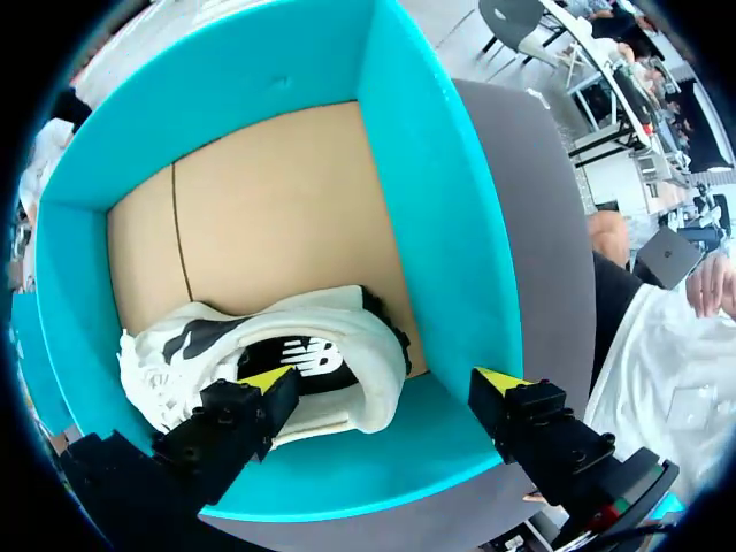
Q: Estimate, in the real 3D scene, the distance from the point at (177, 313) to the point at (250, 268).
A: 0.09 m
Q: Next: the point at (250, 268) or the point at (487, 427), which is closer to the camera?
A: The point at (487, 427)
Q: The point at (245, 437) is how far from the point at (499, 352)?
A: 0.11 m
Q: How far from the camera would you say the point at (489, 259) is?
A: 0.09 m
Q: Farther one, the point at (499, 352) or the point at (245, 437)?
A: The point at (499, 352)
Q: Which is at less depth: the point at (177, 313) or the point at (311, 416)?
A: The point at (311, 416)
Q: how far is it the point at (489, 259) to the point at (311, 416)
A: 0.13 m
